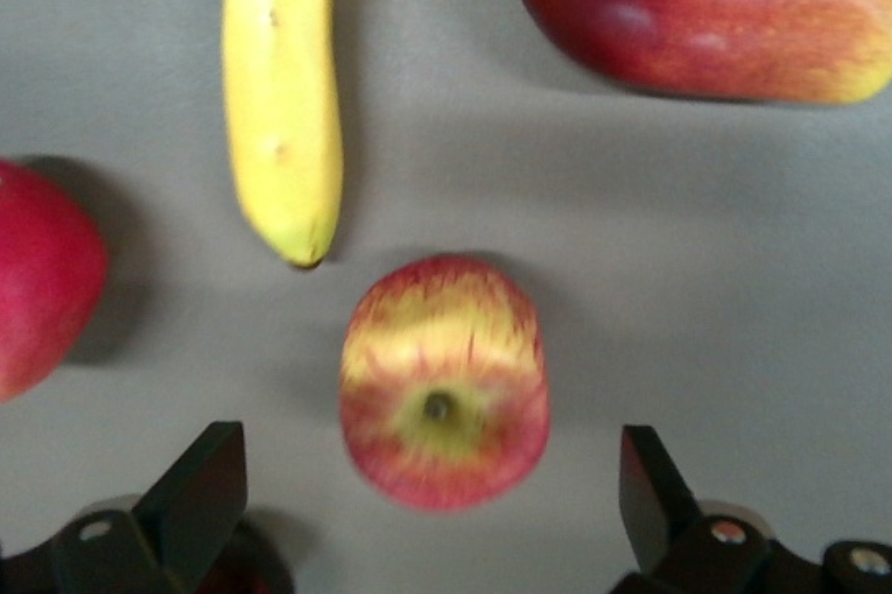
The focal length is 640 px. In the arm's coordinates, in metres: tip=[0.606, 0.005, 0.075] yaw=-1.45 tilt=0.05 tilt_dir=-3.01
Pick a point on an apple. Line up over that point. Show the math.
Apple: pixel (441, 375)
Where the gripper would land: (436, 428)
Gap right in the image ~ 0.002 m
Gap up in the image ~ 0.017 m
Image right, in the arm's axes = (cos(yaw), sin(yaw)) = (cos(-1.45), sin(-1.45)) = (0.121, -0.993)
Image up, in the arm's axes = (-sin(yaw), cos(yaw)) = (0.993, 0.121)
Move = gap right * image right + gap up * image up = 0.002 * (0.121, -0.993) + 0.017 * (0.993, 0.121) = (0.017, 0.000) m
New position = tip + move = (0.606, 0.005) + (0.017, 0.000) = (0.623, 0.005) m
Distance to move = sqrt(0.017**2 + 0.000**2) = 0.017 m
Lined up already (within 0.02 m)? 0.017 < 0.02, so yes
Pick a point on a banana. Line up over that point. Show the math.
Banana: pixel (283, 32)
Where the gripper would land: (436, 428)
Gap right in the image ~ -0.043 m
Gap up in the image ~ 0.114 m
Image right, in the arm's axes = (cos(yaw), sin(yaw)) = (cos(-1.45), sin(-1.45)) = (0.121, -0.993)
Image up, in the arm's axes = (-sin(yaw), cos(yaw)) = (0.993, 0.121)
Move = gap right * image right + gap up * image up = -0.043 * (0.121, -0.993) + 0.114 * (0.993, 0.121) = (0.108, 0.056) m
New position = tip + move = (0.606, 0.005) + (0.108, 0.056) = (0.714, 0.061) m
Distance to move = sqrt(0.108**2 + 0.056**2) = 0.122 m
Lined up already (within 0.02 m)? 0.122 >= 0.02, so no
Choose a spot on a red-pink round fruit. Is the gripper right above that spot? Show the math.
Red-pink round fruit: pixel (7, 277)
Where the gripper would land: (436, 428)
Gap right in the image ~ -0.122 m
Gap up in the image ~ 0.045 m
Image right, in the arm's axes = (cos(yaw), sin(yaw)) = (cos(-1.45), sin(-1.45)) = (0.121, -0.993)
Image up, in the arm's axes = (-sin(yaw), cos(yaw)) = (0.993, 0.121)
Move = gap right * image right + gap up * image up = -0.122 * (0.121, -0.993) + 0.045 * (0.993, 0.121) = (0.030, 0.127) m
New position = tip + move = (0.606, 0.005) + (0.030, 0.127) = (0.636, 0.132) m
Distance to move = sqrt(0.030**2 + 0.127**2) = 0.130 m
Lined up (within 0.02 m)? 0.130 >= 0.02, so no
